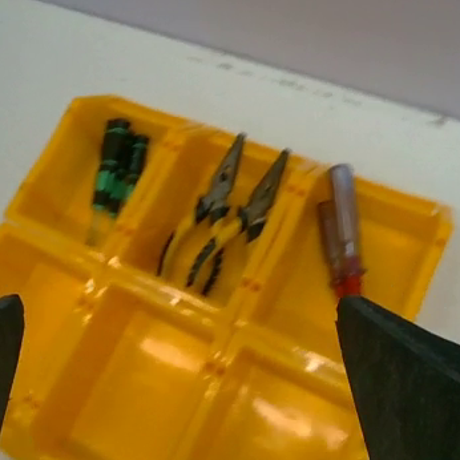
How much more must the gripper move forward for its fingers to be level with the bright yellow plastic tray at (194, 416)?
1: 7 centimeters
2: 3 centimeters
1
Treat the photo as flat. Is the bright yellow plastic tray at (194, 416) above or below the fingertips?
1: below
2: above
1
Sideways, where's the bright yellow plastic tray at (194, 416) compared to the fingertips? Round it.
right 1 centimeter
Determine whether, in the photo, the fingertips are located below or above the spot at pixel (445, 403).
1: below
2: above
2
